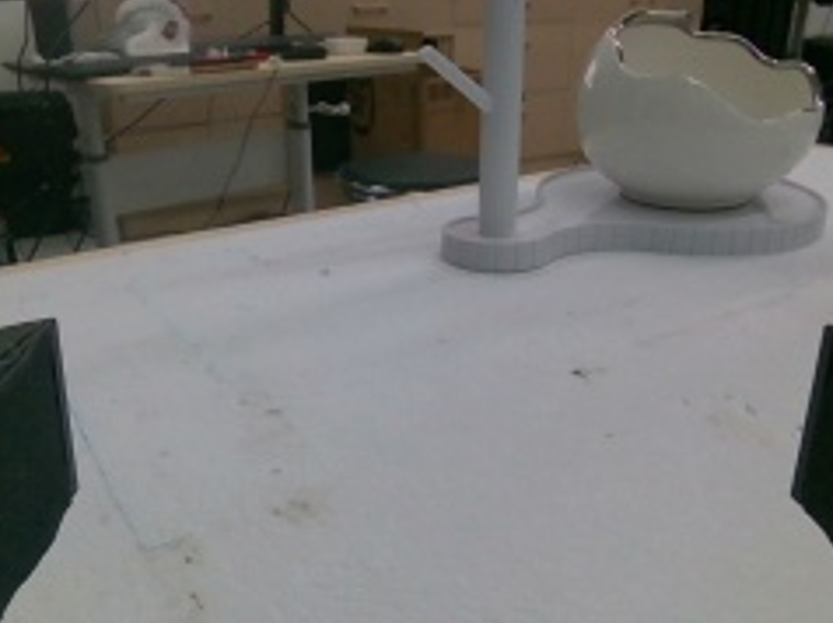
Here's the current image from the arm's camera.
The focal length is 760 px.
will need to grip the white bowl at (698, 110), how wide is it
12.1 cm

